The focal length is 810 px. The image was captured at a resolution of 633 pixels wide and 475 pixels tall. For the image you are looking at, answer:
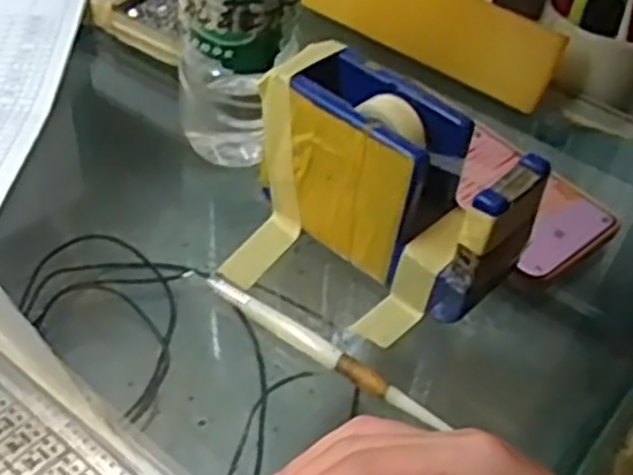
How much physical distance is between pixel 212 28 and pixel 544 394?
36.8 centimetres

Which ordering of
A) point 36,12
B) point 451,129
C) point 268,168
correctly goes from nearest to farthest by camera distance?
point 451,129 → point 268,168 → point 36,12

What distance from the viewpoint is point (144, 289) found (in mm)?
595

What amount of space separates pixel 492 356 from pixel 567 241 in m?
0.212

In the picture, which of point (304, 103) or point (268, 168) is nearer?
point (304, 103)

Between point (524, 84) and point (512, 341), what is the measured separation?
207 mm

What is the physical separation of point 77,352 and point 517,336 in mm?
331

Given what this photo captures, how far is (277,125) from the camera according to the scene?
0.406m

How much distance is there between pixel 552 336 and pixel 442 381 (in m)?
0.090

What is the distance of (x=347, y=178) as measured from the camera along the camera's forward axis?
1.273ft

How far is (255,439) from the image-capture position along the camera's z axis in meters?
0.534

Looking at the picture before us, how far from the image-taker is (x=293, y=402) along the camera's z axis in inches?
21.77

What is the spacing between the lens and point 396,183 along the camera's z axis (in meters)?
0.370

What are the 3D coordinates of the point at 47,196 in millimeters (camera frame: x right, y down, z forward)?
(-314, -46, 938)

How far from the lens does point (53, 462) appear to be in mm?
315

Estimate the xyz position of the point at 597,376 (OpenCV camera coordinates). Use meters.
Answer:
(0.203, 0.103, 0.597)

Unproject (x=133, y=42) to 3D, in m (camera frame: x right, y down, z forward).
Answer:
(-0.123, -0.129, 0.550)

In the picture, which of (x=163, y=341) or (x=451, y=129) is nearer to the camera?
(x=451, y=129)

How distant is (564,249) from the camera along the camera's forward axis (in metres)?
0.430

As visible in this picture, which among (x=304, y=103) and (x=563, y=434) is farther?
(x=563, y=434)

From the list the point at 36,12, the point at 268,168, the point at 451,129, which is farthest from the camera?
the point at 36,12

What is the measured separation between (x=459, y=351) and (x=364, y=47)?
239 mm

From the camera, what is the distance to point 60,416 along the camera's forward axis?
1.085ft
